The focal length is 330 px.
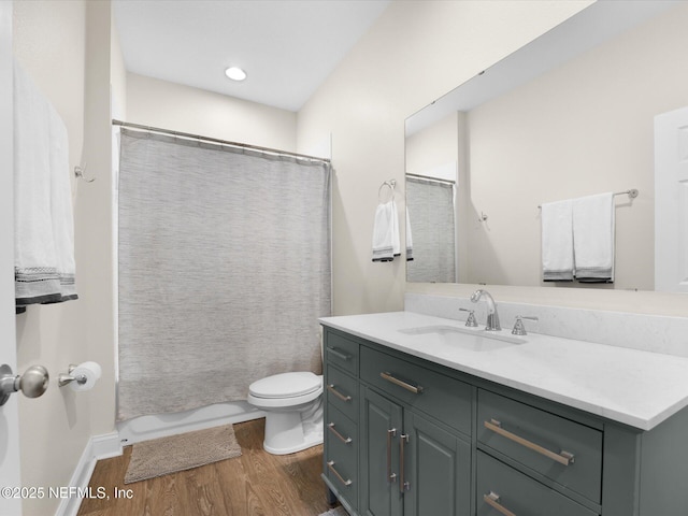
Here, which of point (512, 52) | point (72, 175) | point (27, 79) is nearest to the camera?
point (27, 79)

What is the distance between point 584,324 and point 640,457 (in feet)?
2.08

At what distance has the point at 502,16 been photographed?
1396 mm

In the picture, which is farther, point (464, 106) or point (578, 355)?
point (464, 106)

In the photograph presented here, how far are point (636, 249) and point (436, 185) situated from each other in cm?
89

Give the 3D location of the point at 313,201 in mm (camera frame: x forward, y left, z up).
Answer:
(2658, 246, 453)

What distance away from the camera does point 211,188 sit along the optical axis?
2.30 m

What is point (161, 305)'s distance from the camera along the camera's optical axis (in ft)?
6.98

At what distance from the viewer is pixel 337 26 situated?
7.36ft

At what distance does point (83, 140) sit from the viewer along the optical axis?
185cm

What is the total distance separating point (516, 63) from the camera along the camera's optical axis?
4.42ft

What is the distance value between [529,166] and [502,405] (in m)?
0.96

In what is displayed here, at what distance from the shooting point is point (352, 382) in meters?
1.41

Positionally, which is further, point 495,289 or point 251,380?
point 251,380

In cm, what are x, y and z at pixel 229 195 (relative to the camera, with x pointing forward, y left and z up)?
(235, 81, 45)

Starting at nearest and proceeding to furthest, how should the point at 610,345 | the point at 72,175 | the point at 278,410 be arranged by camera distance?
the point at 610,345 → the point at 72,175 → the point at 278,410

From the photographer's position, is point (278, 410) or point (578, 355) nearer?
point (578, 355)

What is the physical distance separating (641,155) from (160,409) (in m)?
2.72

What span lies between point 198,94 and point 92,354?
2298 mm

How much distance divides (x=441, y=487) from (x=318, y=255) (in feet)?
6.23

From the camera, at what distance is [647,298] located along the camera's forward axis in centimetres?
103

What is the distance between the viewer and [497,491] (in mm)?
802

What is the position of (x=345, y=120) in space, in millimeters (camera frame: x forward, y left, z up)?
(2551, -12, 1056)
